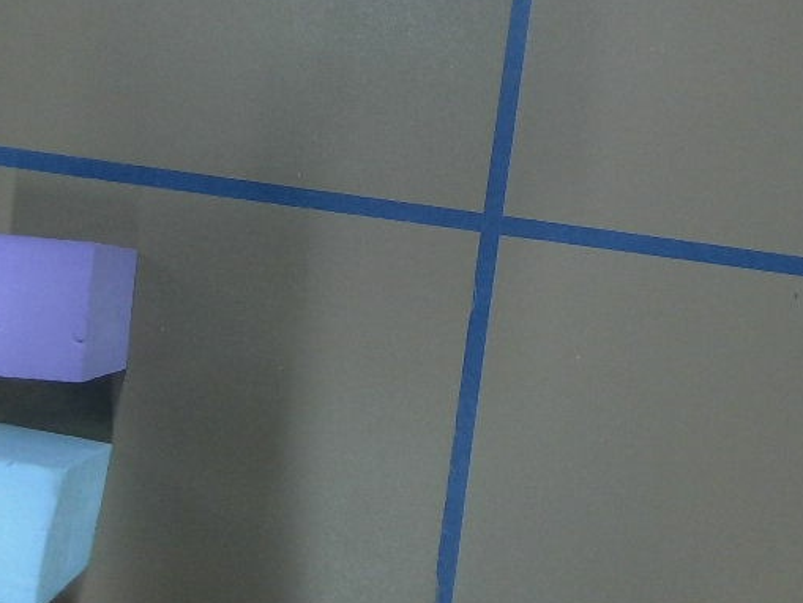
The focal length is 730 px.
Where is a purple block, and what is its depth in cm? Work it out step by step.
Pixel: (40, 308)
Endpoints: (31, 377), (44, 239)
Apparent span = √((44 − 31)² + (377 − 239)²) = 139 px
True span ≈ 5.9 cm
Distance from the camera = focal length × true span ÷ apparent span = 730 × 5.9 ÷ 139 = 31.0 cm
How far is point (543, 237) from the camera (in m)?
0.380
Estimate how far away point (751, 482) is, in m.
0.378
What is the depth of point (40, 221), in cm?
37.3
